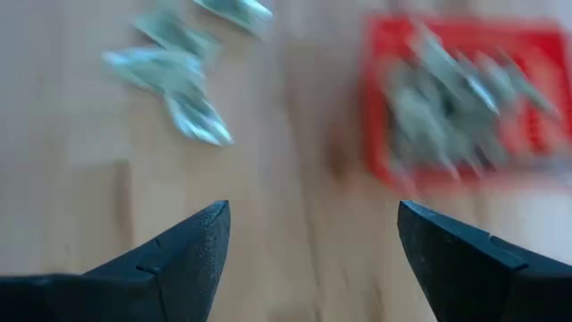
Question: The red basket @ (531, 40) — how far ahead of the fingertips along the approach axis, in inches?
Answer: 5.6 inches

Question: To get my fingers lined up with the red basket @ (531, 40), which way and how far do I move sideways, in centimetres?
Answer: Right 17.3 centimetres

